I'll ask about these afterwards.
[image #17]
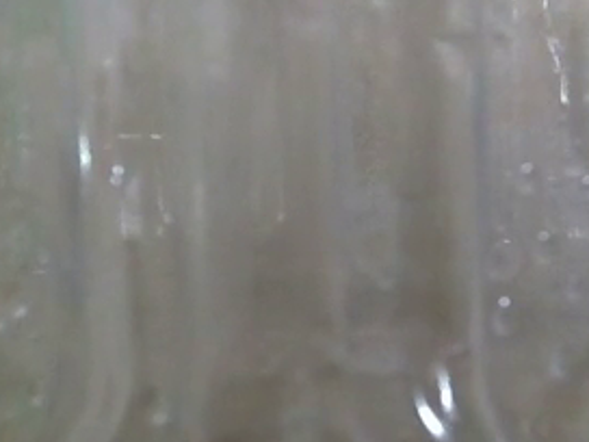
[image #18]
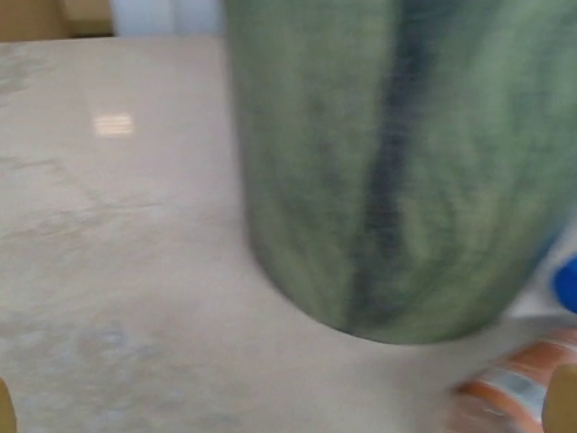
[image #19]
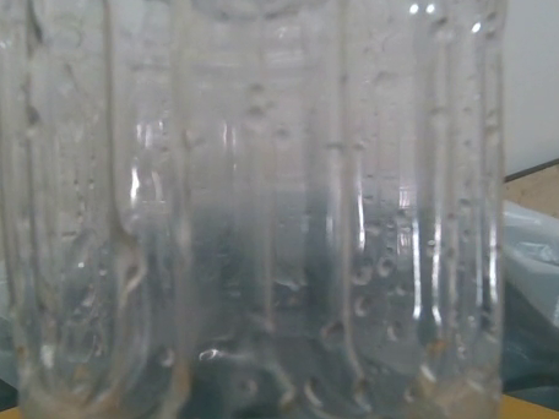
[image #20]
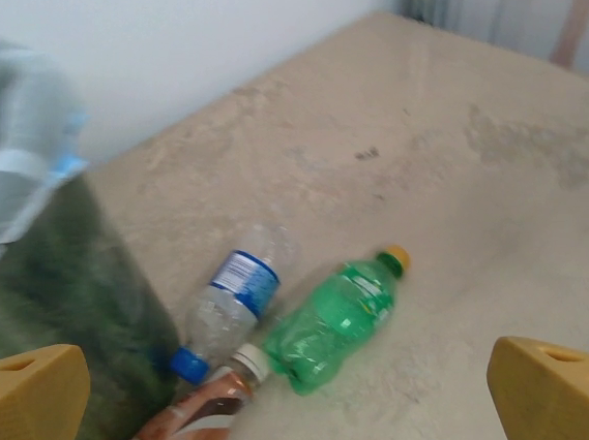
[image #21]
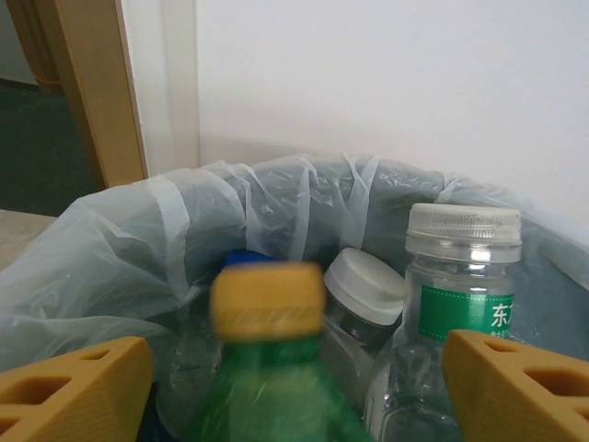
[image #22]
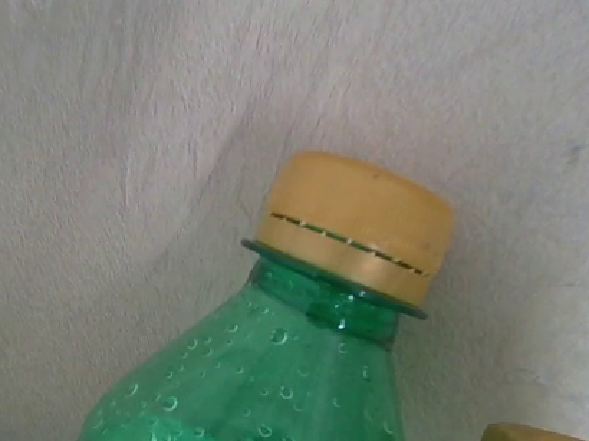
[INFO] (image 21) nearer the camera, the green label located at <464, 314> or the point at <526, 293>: the green label located at <464, 314>
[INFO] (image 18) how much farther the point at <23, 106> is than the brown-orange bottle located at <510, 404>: 22.8 centimeters
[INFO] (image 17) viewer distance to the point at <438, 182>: 9.4 centimeters
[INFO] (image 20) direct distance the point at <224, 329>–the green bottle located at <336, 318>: 9.3 centimeters
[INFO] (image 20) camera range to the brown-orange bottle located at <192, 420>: 28.7 centimeters
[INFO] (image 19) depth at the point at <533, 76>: 43.1 centimeters
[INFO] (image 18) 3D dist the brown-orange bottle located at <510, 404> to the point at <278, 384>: 11.2 centimeters
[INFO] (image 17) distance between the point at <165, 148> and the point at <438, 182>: 3.0 centimeters
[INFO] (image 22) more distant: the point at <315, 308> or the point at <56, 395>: the point at <56, 395>
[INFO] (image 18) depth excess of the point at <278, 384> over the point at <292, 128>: 6.3 centimeters
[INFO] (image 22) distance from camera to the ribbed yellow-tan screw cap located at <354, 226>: 8.2 centimeters
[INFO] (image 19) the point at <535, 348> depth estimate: 13.4 centimeters
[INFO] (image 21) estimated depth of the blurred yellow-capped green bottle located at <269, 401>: 8.8 centimeters
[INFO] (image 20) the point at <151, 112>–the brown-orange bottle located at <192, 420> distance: 45.6 centimeters
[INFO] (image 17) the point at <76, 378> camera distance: 9.3 centimeters
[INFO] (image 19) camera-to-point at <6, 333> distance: 13.8 centimeters
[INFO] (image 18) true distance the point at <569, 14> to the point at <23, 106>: 41.6 centimeters
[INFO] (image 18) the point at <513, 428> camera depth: 20.3 centimeters
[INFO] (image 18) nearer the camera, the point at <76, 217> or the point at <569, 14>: the point at <569, 14>
